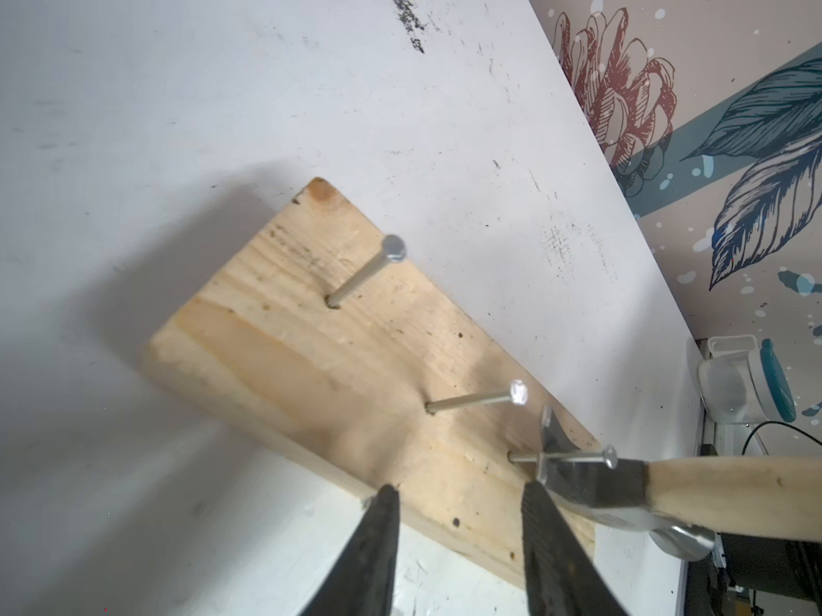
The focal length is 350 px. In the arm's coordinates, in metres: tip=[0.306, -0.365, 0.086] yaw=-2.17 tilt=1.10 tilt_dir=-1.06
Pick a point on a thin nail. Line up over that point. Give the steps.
Thin nail: at (604, 456)
Where the gripper would land: (347, 493)
Error right in the picture ≈ 0.072 m
Error up in the picture ≈ 0.012 m
Picture right, in the arm's axes = (cos(yaw), sin(yaw)) = (cos(-2.17), sin(-2.17)) = (-0.564, -0.826)
Picture up, in the arm's axes = (-sin(yaw), cos(yaw)) = (0.826, -0.564)
Move = error right · picture right + error up · picture up = 0.072 · (-0.564, -0.826) + 0.012 · (0.826, -0.564) = (-0.031, -0.066) m
Target = tip + move = (0.306, -0.365) + (-0.031, -0.066) = (0.275, -0.431) m
Length of the move = √((-0.031)² + (-0.066)²) = 0.073 m
Already lined up (within 0.02 m)? 0.073 ≥ 0.02, so no
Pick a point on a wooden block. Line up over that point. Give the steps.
Wooden block: at (323, 379)
Where the gripper would land: (347, 493)
Error right in the picture ≈ -0.032 m
Error up in the picture ≈ 0.031 m
Picture right, in the arm's axes = (cos(yaw), sin(yaw)) = (cos(-2.17), sin(-2.17)) = (-0.564, -0.826)
Picture up, in the arm's axes = (-sin(yaw), cos(yaw)) = (0.826, -0.564)
Move = error right · picture right + error up · picture up = -0.032 · (-0.564, -0.826) + 0.031 · (0.826, -0.564) = (0.044, 0.009) m
Target = tip + move = (0.306, -0.365) + (0.044, 0.009) = (0.350, -0.356) m
Length of the move = √(0.044² + 0.009²) = 0.045 m
Already lined up (within 0.02 m)? 0.045 ≥ 0.02, so no
